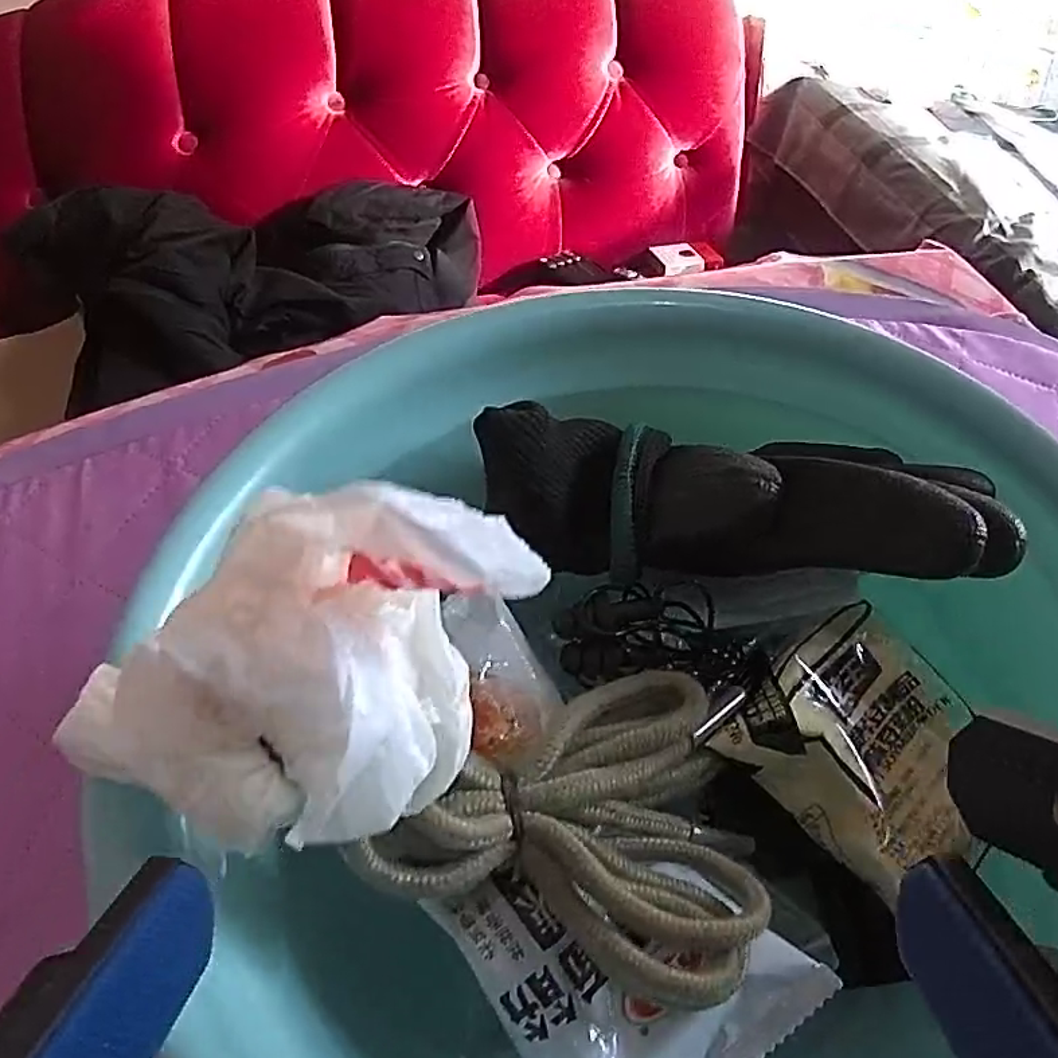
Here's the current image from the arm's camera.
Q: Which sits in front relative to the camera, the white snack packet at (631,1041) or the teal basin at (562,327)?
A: The white snack packet, by the look of it.
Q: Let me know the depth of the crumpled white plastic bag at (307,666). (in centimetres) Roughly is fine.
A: Roughly 12 cm.
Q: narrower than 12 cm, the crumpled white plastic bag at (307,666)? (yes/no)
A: Yes
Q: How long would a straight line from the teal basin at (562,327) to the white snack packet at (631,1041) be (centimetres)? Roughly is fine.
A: It's about 19 cm.
